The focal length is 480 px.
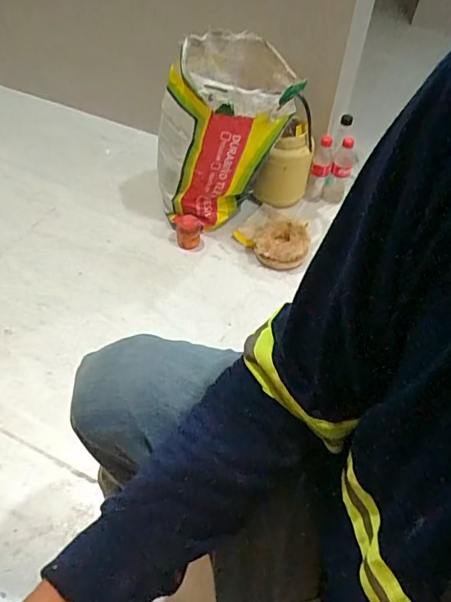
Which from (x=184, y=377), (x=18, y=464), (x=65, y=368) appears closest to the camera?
(x=184, y=377)

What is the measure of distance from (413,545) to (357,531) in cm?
5.7

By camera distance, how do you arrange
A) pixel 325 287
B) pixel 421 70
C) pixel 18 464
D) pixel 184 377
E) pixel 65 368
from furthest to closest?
pixel 421 70 > pixel 65 368 > pixel 18 464 > pixel 184 377 > pixel 325 287

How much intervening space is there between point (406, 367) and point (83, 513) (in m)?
0.704

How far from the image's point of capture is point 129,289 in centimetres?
114.9

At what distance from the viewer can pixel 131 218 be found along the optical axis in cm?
129.0

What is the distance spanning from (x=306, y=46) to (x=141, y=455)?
97.9 cm

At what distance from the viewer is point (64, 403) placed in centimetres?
95.7

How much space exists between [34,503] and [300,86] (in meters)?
0.955

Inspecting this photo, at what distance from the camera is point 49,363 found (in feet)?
3.313

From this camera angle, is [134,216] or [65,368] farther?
[134,216]

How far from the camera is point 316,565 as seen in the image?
424 millimetres

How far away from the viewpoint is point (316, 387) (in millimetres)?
336

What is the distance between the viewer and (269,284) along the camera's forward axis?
1.174 metres

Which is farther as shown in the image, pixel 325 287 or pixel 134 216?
pixel 134 216

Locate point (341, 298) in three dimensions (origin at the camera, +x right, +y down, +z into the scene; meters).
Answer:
(0.074, -0.002, 0.305)

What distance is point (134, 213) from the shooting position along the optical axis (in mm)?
1305

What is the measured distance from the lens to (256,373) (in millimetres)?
369

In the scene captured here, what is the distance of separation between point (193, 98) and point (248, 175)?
0.253 meters

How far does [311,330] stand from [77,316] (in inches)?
33.66

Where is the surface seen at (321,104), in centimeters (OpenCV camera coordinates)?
(24.2, -49.4, 120.6)

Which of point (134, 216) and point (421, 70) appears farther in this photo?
point (421, 70)

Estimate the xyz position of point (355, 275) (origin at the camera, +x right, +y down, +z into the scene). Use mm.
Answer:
(79, -16, 292)
